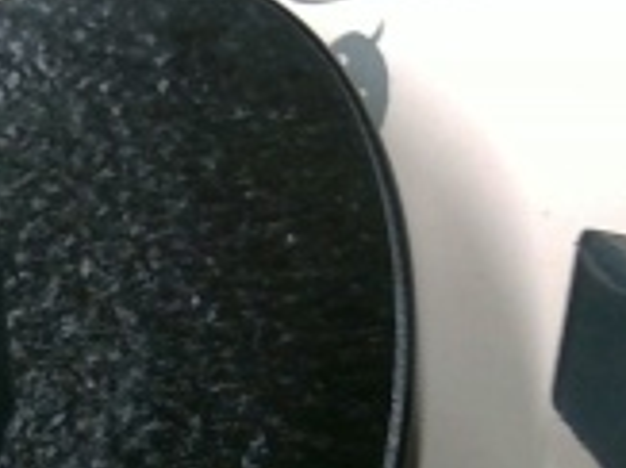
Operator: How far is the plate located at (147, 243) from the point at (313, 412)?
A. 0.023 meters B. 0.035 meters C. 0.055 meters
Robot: C. 0.055 meters
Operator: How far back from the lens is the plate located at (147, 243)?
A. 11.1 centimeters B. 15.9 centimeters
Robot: B. 15.9 centimeters
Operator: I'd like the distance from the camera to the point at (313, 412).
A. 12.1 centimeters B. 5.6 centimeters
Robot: A. 12.1 centimeters
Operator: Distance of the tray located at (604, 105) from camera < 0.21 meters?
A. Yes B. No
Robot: A. Yes
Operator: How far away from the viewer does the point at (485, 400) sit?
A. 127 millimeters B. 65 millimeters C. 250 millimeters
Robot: A. 127 millimeters
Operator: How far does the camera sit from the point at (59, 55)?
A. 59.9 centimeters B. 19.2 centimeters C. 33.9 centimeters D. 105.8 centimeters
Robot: B. 19.2 centimeters
